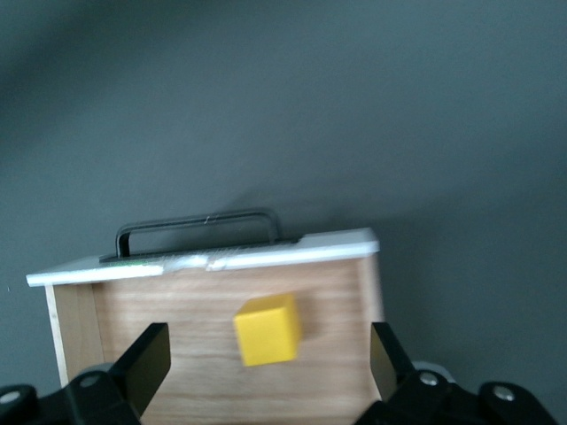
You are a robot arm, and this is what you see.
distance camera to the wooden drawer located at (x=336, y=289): 387 mm
